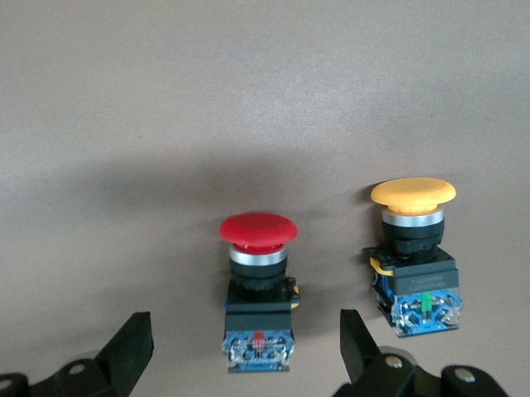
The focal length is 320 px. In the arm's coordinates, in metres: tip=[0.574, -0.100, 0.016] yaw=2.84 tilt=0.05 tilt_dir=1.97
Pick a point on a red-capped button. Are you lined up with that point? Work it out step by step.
Red-capped button: at (257, 277)
Where the gripper would land: (245, 316)
Error right in the image ≈ 0.006 m
Error up in the image ≈ 0.023 m
Image right, in the arm's axes = (cos(yaw), sin(yaw)) = (cos(2.84), sin(2.84)) = (-0.955, 0.297)
Image up, in the arm's axes = (-sin(yaw), cos(yaw)) = (-0.297, -0.955)
Move = error right × image right + error up × image up = 0.006 × (-0.955, 0.297) + 0.023 × (-0.297, -0.955) = (-0.013, -0.020) m
New position = tip + move = (0.574, -0.100) + (-0.013, -0.020) = (0.561, -0.120) m
Length of the move = √((-0.013)² + (-0.020)²) = 0.024 m
Lined up (within 0.02 m)? 0.024 ≥ 0.02, so no
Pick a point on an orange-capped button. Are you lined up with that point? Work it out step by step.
Orange-capped button: at (414, 252)
Where the gripper would land: (245, 316)
Error right in the image ≈ 0.083 m
Error up in the image ≈ 0.034 m
Image right, in the arm's axes = (cos(yaw), sin(yaw)) = (cos(2.84), sin(2.84)) = (-0.955, 0.297)
Image up, in the arm's axes = (-sin(yaw), cos(yaw)) = (-0.297, -0.955)
Move = error right × image right + error up × image up = 0.083 × (-0.955, 0.297) + 0.034 × (-0.297, -0.955) = (-0.089, -0.008) m
New position = tip + move = (0.574, -0.100) + (-0.089, -0.008) = (0.485, -0.108) m
Length of the move = √((-0.089)² + (-0.008)²) = 0.089 m
Lined up (within 0.02 m)? 0.089 ≥ 0.02, so no
